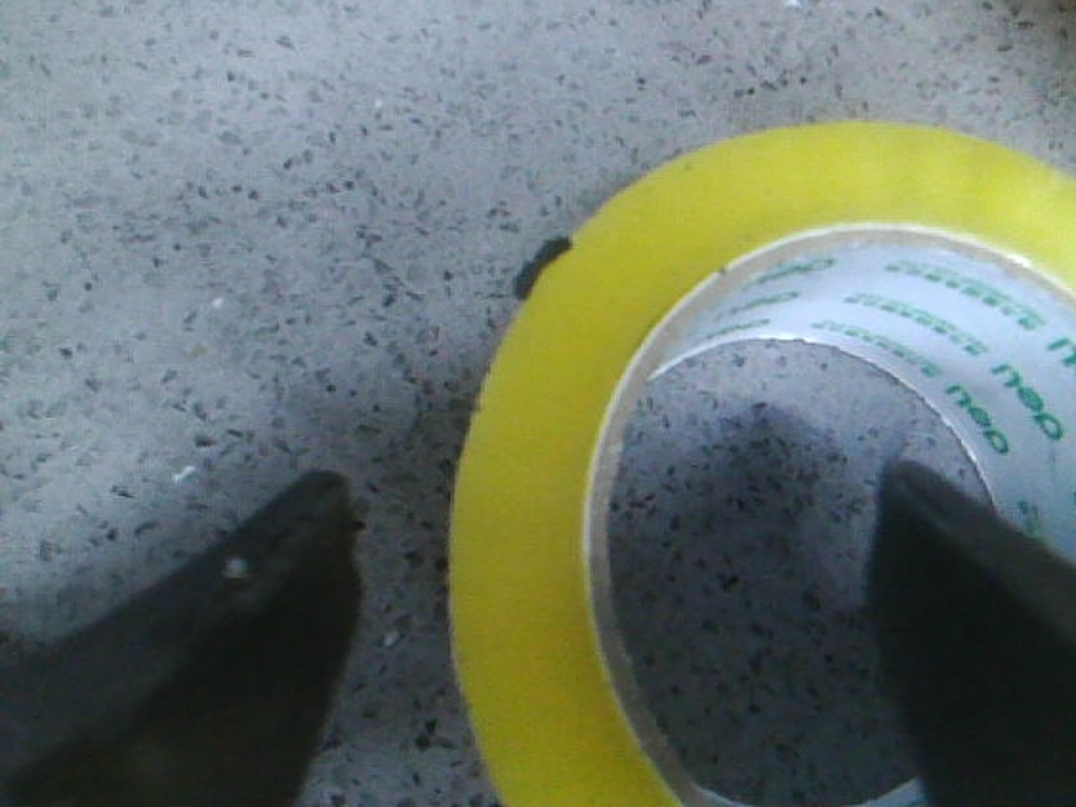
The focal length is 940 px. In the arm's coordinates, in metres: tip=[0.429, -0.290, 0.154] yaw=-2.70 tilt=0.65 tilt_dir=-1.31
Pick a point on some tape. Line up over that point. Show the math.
Tape: pixel (544, 466)
Going straight down, the gripper lands at: (608, 578)
Gap right in the picture ≈ -0.009 m
Gap up in the picture ≈ 0.012 m
Picture right, in the arm's axes = (cos(yaw), sin(yaw)) = (cos(-2.70), sin(-2.70)) = (-0.904, -0.427)
Picture up, in the arm's axes = (-sin(yaw), cos(yaw)) = (0.427, -0.904)
Move = gap right · picture right + gap up · picture up = -0.009 · (-0.904, -0.427) + 0.012 · (0.427, -0.904) = (0.013, -0.007) m
Target = tip + move = (0.429, -0.290) + (0.013, -0.007) = (0.442, -0.297) m
Length of the move = √(0.013² + (-0.007)²) = 0.015 m
Lined up before moving (within 0.02 m)? 0.015 < 0.02, so yes
